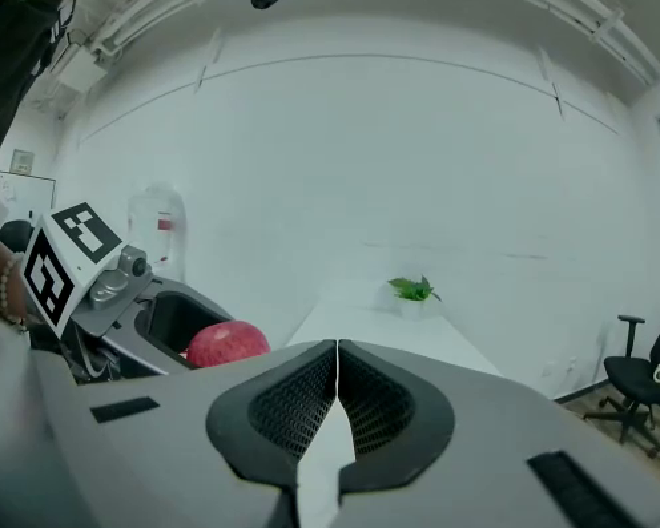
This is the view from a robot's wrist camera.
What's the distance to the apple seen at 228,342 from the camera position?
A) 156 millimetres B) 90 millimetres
A

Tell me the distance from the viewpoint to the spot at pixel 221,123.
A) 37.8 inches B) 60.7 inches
A

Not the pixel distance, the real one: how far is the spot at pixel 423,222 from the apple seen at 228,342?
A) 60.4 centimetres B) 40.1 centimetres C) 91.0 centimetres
C

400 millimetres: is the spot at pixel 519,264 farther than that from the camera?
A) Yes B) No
A

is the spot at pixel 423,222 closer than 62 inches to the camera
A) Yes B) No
A

